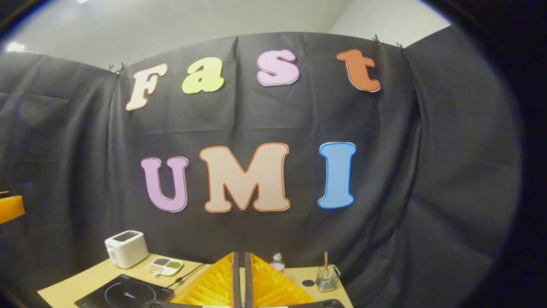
Question: Which is farther from the spot the photo was taken from, point (341, 104) or point (146, 53)? Answer in JSON.
Answer: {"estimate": "point (146, 53)"}

Question: Which is farther from the spot the photo was taken from, point (130, 98) or the white toaster near (127, 249)? Answer in JSON.
Answer: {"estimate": "point (130, 98)"}

Question: Which is farther from the spot the photo was taken from, point (130, 107) or point (251, 267)? Answer in JSON.
Answer: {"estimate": "point (130, 107)"}

